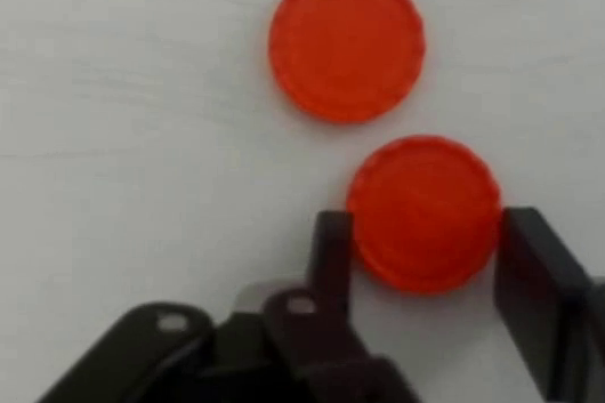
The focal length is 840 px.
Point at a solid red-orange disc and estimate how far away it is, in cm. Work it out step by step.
Position in the image: (422, 204)
Endpoints: (423, 136), (423, 293)
Apparent size = 293 - 136 = 157 px
True size ≈ 3.1 cm
Distance = focal length * true size / apparent size = 840 * 3.1 / 157 = 16.6 cm
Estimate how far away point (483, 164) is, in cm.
16.8
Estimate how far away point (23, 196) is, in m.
0.17
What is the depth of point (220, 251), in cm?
17.0
